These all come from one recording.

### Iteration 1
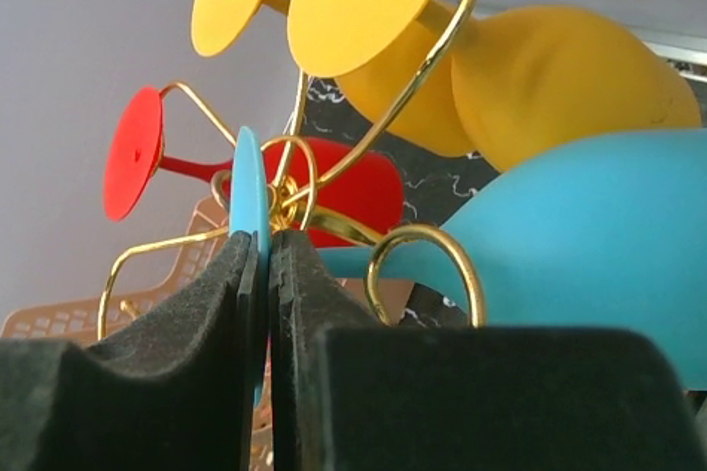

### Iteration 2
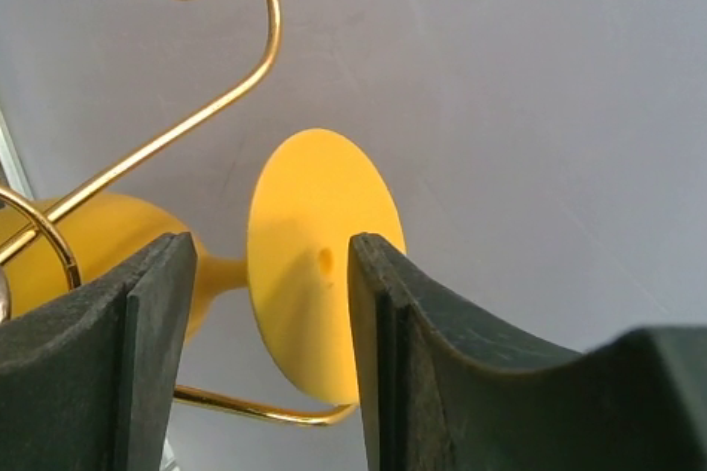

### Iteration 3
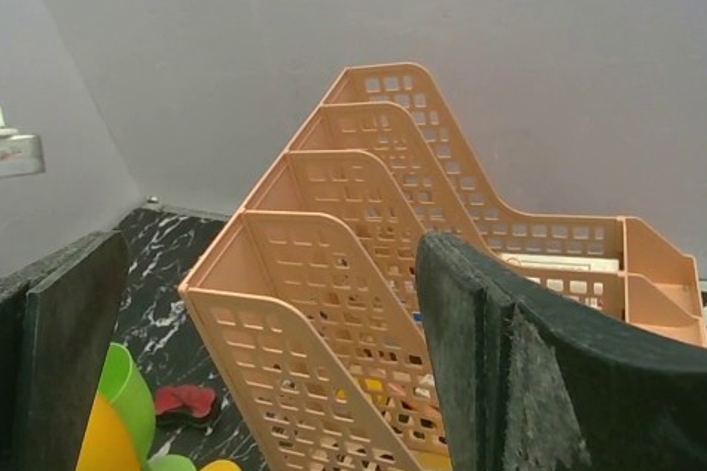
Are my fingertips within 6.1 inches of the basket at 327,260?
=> no
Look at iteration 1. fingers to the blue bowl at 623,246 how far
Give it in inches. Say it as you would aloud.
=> three inches
